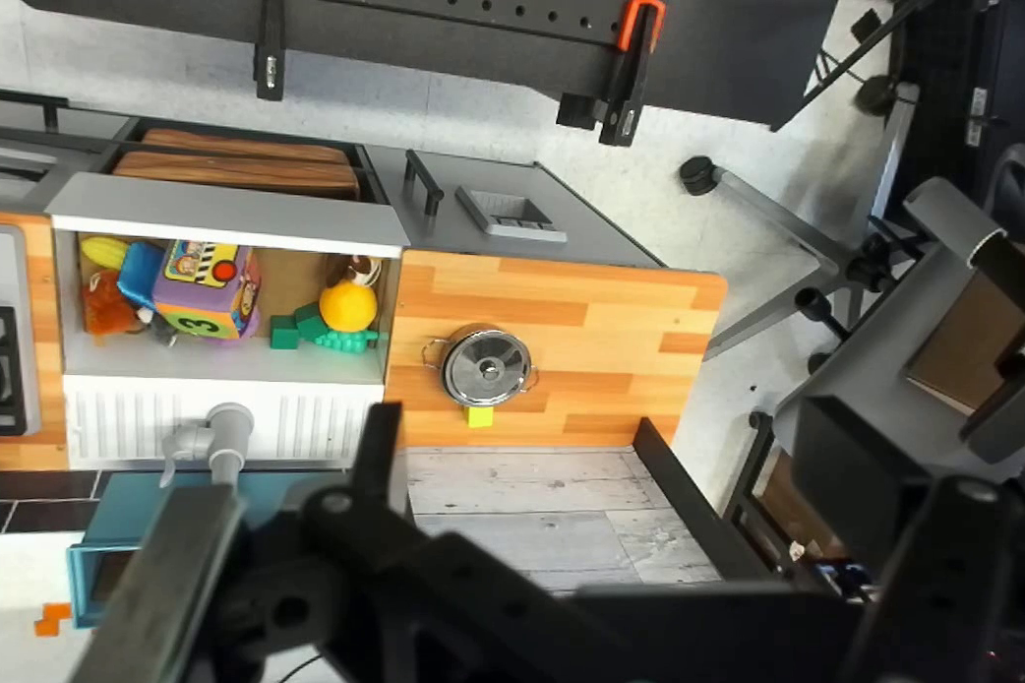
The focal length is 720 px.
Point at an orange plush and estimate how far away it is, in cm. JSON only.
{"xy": [110, 306], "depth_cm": 74.0}
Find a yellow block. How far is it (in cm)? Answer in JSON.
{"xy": [478, 416], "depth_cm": 78.7}
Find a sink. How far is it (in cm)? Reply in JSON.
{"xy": [227, 208], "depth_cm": 72.7}
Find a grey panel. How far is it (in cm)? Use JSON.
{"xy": [529, 522], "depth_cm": 72.9}
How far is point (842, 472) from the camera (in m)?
0.143
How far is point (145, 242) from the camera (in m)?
0.723
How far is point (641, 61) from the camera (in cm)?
76.4
